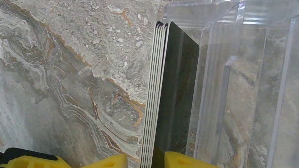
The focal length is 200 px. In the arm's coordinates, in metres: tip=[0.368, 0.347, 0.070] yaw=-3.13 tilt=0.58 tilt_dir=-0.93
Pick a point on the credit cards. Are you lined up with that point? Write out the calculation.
Credit cards: at (171, 108)
Spot straight below the gripper: (146, 161)
Error right in the image ≈ 0.012 m
Error up in the image ≈ 0.026 m
Image right, in the arm's axes = (cos(yaw), sin(yaw)) = (cos(-3.13), sin(-3.13)) = (-1.000, -0.012)
Image up, in the arm's axes = (-sin(yaw), cos(yaw)) = (0.012, -1.000)
Move = error right * image right + error up * image up = 0.012 * (-1.000, -0.012) + 0.026 * (0.012, -1.000) = (-0.012, -0.026) m
Target = tip + move = (0.368, 0.347) + (-0.012, -0.026) = (0.356, 0.321) m
Length of the move = sqrt((-0.012)^2 + (-0.026)^2) = 0.029 m
Lined up (within 0.02 m)? 0.029 >= 0.02, so no
